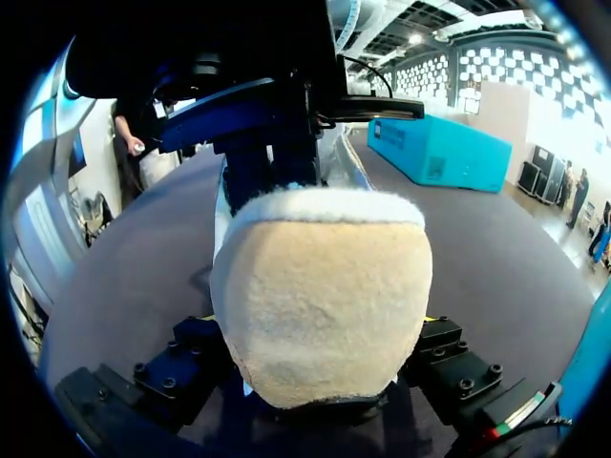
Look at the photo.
- I need the actual distance from the spot at x=232, y=142 to the spot at x=425, y=211, not the on-screen one. Tell me briefly.
- Straight line: 27.9 cm.
- I need the actual distance from the spot at x=192, y=257 to the spot at x=254, y=264, not the on-screen one. Tell me briefly.
- Straight line: 18.9 cm.
- I need the actual distance from the spot at x=310, y=179 to the spot at x=156, y=288, not the on-screen one. Tell me briefly.
- Straight line: 19.2 cm.
- Say whether the spot at x=425, y=211 sits closer to the lens than the spot at x=232, y=142 does.
- Nope.
- which is deeper the spot at x=254, y=264 or the spot at x=310, y=179
Answer in a sentence.
- The spot at x=310, y=179, it's more distant.
- Check: the spot at x=156, y=288 nearer than 7 cm to camera?
- Nope.
- Give me the range from the camera to the spot at x=435, y=128. Answer in a sentence.
- The spot at x=435, y=128 sits about 28.1 cm away.
- 30 cm: is the spot at x=192, y=257 farther than that from the camera?
- Nope.
